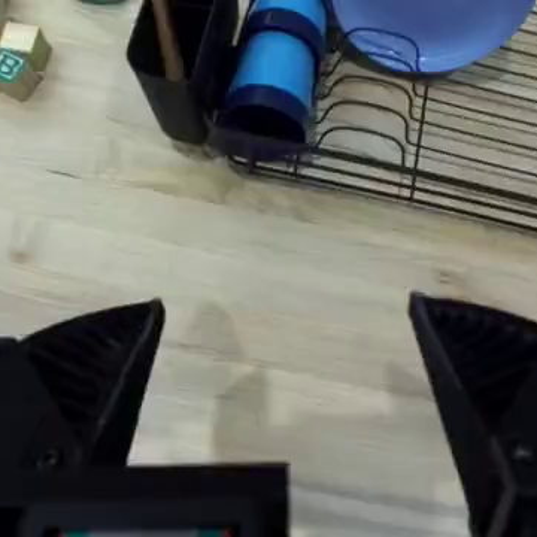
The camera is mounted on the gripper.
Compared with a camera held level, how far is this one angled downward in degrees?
74°
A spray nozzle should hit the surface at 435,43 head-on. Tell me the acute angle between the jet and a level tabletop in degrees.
29°
